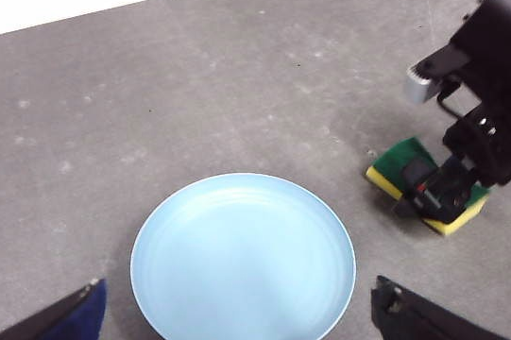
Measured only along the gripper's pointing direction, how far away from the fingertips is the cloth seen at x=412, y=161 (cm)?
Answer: 27.9 cm along the approach axis.
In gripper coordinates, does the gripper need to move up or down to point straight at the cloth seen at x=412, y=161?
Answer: In the end effector's frame, pointing straight at the cloth seen at x=412, y=161 requires the gripper to move down.
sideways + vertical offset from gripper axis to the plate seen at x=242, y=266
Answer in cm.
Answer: Shift 0.3 cm to the right and 12.2 cm down.
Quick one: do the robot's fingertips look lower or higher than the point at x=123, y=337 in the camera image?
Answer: In the camera image, the robot's fingertips appear higher than the point at x=123, y=337.
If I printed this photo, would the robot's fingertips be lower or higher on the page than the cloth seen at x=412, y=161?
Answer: The robot's fingertips are lower in the photo.
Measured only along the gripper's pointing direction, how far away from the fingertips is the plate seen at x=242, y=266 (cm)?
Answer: 24.1 cm along the approach axis.
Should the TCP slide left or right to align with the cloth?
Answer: Pretty sure it's right.
